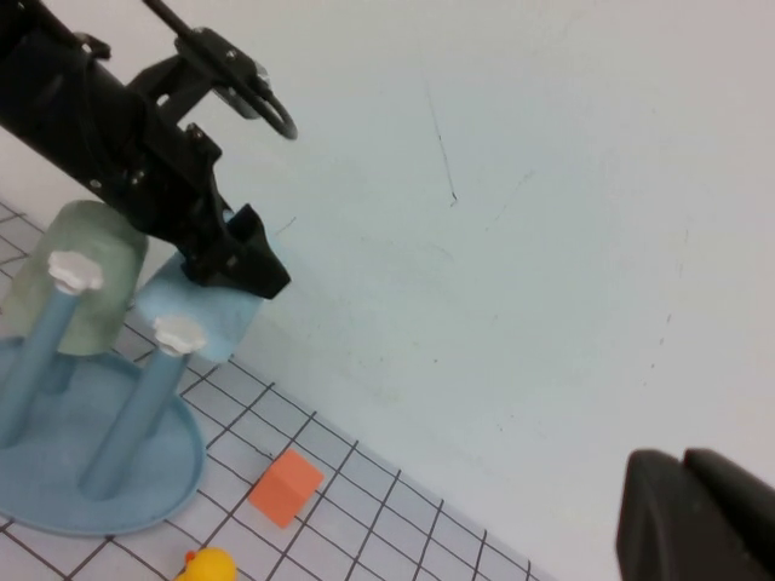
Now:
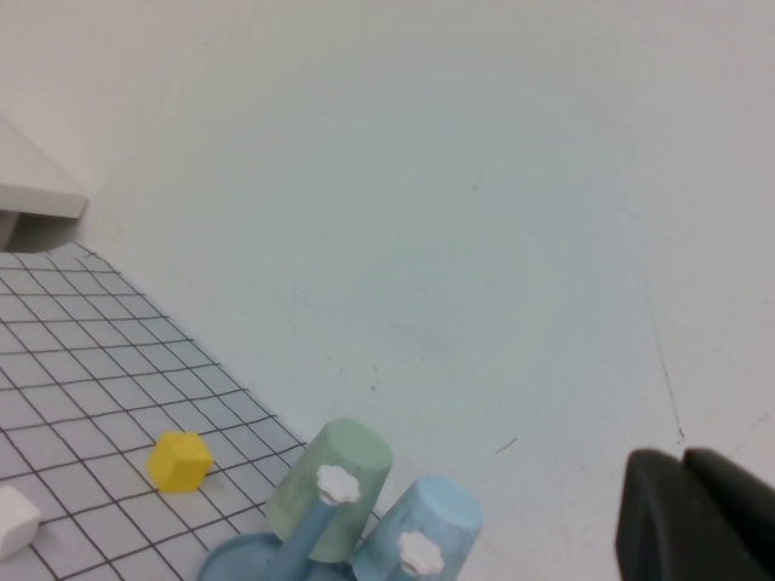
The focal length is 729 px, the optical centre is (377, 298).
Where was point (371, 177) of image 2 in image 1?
out of view
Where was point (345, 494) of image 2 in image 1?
[85, 281]
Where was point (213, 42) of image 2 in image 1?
out of view
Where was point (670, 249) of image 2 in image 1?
out of view
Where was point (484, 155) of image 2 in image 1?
out of view
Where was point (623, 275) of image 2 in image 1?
[394, 27]
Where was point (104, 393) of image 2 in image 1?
out of view
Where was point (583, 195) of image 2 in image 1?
out of view
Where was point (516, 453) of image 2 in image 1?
[295, 230]
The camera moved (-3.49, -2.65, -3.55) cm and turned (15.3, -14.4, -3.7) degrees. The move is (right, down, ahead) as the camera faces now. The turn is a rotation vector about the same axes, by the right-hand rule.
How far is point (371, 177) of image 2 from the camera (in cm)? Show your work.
Match in image 1: out of view, so can't triangulate
Estimated depth ≈ 66.4 cm
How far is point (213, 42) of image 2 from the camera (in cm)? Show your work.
Match in image 1: out of view, so can't triangulate
Estimated depth ≈ 74.4 cm
